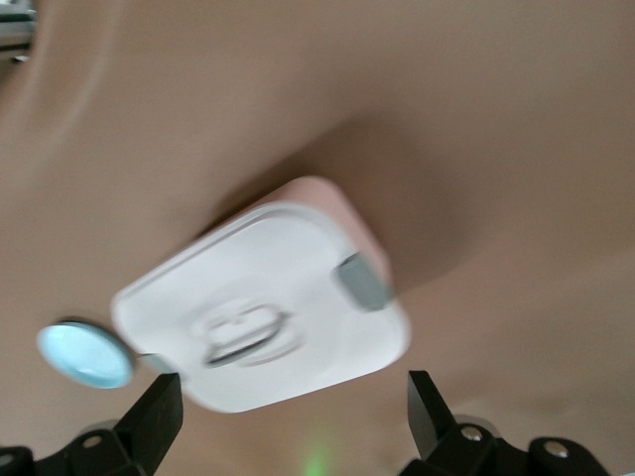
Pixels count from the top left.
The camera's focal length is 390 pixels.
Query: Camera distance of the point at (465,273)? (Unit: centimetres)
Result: 53.5 cm
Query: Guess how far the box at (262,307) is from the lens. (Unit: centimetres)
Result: 42.5 cm
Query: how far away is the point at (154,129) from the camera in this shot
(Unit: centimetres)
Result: 49.8 cm
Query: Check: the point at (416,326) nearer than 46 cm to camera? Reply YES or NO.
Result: NO
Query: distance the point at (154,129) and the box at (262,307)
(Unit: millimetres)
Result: 277 mm
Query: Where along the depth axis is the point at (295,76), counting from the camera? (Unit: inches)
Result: 17.2 in
